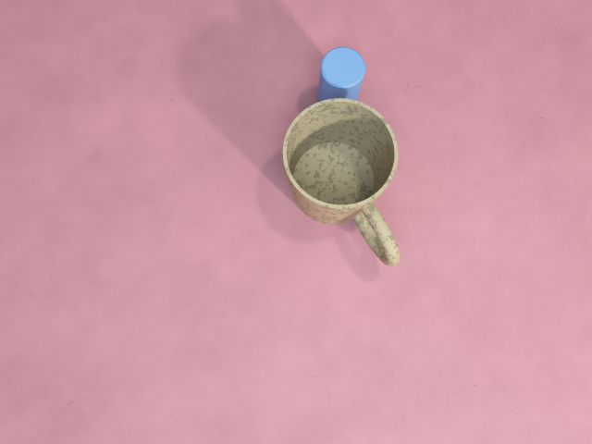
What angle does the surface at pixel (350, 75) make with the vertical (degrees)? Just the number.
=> 90
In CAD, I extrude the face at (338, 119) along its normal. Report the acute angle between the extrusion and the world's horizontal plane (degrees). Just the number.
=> 3
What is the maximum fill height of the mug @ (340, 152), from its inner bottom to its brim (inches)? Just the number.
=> 2.7
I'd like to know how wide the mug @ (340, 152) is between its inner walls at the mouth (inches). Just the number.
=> 2.7
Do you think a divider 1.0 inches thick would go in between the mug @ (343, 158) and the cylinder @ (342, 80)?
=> no
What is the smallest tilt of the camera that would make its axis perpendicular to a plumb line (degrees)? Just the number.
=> 78
